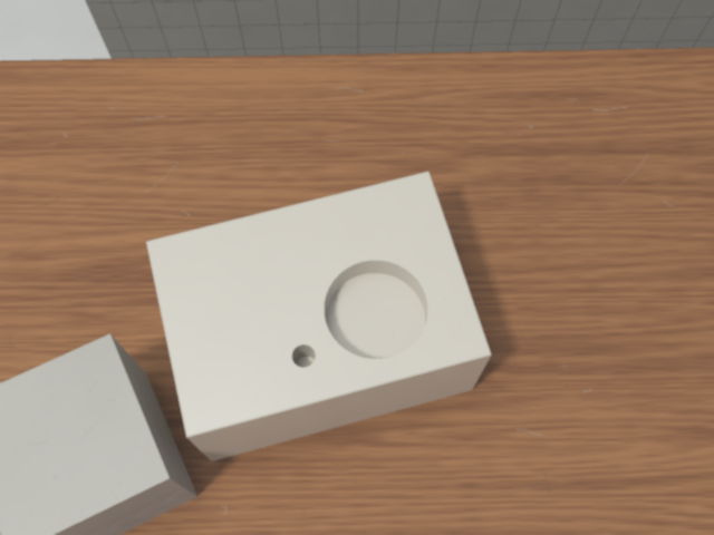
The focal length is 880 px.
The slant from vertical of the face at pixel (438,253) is 90°.
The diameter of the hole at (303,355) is 0.9 centimetres.
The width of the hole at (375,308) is 4.1 centimetres.
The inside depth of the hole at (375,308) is 1.5 centimetres.
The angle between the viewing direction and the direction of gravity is 21°.
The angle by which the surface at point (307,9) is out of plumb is 0°.
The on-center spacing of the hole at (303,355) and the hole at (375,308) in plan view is 3.4 centimetres.
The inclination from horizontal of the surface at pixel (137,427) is 0°.
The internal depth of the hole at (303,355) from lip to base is 1.8 centimetres.
